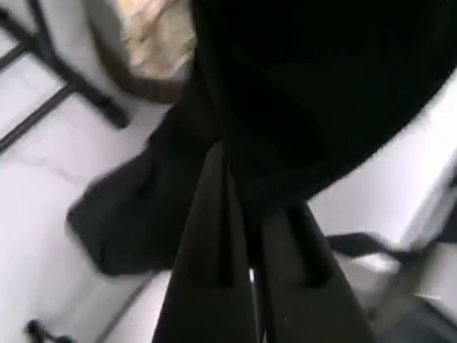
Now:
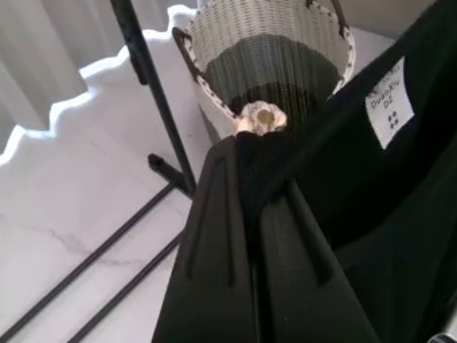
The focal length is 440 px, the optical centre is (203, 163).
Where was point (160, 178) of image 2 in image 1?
[5, 37]
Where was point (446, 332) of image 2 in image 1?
[436, 295]
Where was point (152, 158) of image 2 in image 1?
out of view
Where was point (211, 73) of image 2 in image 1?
out of view
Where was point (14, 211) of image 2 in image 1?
out of view
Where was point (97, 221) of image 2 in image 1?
out of view
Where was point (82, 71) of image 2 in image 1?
out of view
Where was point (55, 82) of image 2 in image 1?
out of view
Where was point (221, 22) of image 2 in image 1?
out of view
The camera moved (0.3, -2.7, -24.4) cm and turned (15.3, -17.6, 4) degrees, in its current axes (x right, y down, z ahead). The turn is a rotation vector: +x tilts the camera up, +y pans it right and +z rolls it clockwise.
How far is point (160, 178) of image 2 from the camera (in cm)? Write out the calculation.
Same point in image 1: (5, 37)
Lens distortion: small
With the camera's turn undone = (5, 37) rotated by (-15.3, 17.6, -4) degrees = (153, 172)
Shift in x = 153 - 160 = -7 px, too small to triangulate
Depth ≈ 131.5 cm
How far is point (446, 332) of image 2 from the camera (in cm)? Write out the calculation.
Same point in image 1: (436, 295)
Lens distortion: small
With the camera's turn undone = (436, 295) rotated by (-15.3, 17.6, -4) degrees = (730, 472)
Shift in x = 730 - 446 = 284 px
Pixels from centre = 730 - 203 = 527 px
Depth = (focal length * move right - pixels from centre * move ahead) / shift = (440 * 0.3 - 527 * (-24.4)) / 284 = (132 - (-12858.8)) / 284 = 12990.8 / 284 = 45.7 cm
